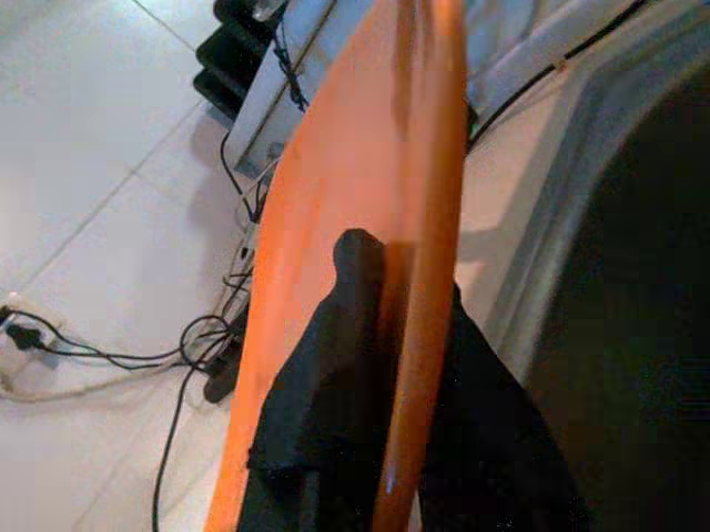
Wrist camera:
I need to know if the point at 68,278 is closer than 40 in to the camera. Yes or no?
yes

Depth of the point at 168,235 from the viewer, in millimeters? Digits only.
802

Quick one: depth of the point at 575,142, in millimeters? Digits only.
304

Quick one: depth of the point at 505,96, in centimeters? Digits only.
44.7

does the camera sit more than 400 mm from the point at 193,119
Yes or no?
yes

